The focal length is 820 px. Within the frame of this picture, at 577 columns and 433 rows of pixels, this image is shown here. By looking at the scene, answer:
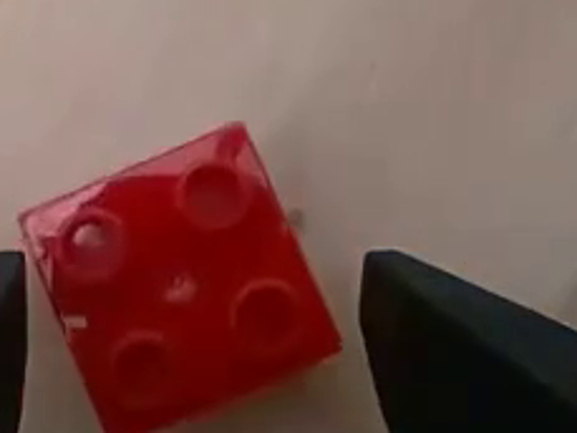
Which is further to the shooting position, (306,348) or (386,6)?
(386,6)

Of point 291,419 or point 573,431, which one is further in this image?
point 291,419

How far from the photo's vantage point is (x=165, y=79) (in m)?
0.122

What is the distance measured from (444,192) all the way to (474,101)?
15mm

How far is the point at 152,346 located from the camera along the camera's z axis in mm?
98

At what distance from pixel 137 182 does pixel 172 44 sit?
0.109ft

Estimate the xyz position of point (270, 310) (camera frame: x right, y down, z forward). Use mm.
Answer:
(-3, 11, 102)

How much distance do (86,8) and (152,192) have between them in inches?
1.54

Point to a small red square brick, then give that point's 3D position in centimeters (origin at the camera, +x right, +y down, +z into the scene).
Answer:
(180, 283), at (-1.3, 0.8, 9.9)

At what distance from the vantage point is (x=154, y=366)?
0.098 meters

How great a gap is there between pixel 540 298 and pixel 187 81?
60 millimetres

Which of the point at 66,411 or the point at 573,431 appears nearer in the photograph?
the point at 573,431

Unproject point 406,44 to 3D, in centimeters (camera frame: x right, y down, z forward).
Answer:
(1.7, -2.6, 12.9)

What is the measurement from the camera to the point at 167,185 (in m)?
0.099

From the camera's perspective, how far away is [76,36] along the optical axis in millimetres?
120

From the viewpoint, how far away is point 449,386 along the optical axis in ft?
0.289

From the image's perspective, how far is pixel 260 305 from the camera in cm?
10.1

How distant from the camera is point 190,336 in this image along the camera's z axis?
9.9 centimetres
